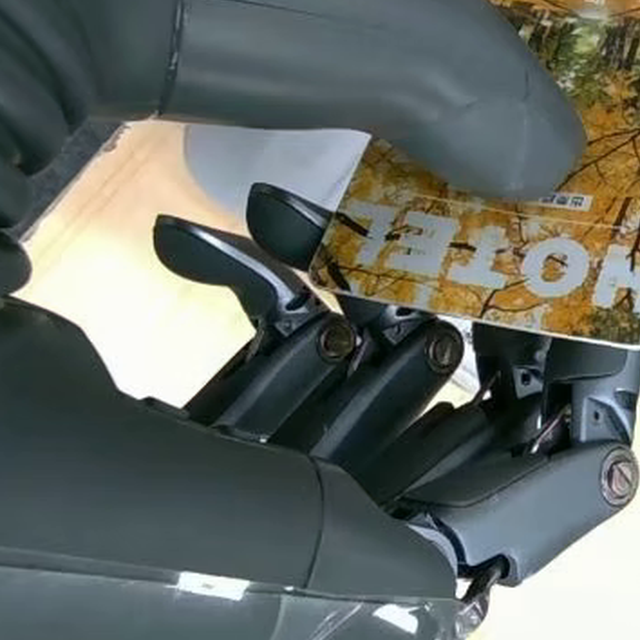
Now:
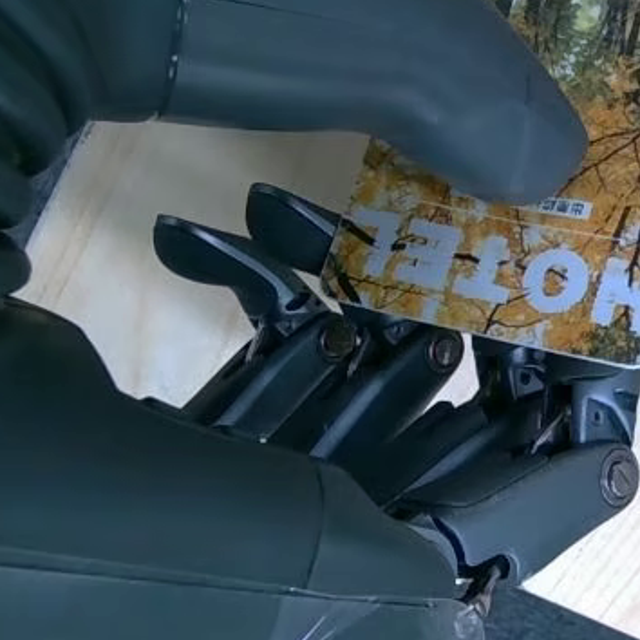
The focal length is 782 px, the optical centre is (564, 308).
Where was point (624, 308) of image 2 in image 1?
moved
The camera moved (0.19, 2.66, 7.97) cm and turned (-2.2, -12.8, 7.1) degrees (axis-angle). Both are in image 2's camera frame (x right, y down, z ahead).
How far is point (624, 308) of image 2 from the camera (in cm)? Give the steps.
Same point in image 1: it moved, so can't triangulate
Estimated depth: about 12.7 cm
